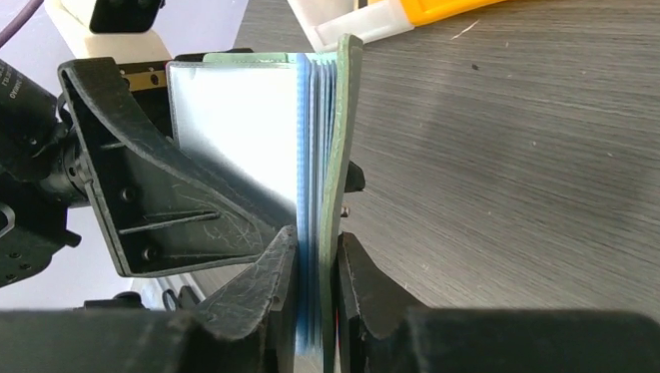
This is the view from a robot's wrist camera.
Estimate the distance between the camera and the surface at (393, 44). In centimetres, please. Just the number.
39.3
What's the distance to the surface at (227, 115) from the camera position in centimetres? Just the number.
17.4
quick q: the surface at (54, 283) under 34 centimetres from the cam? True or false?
false
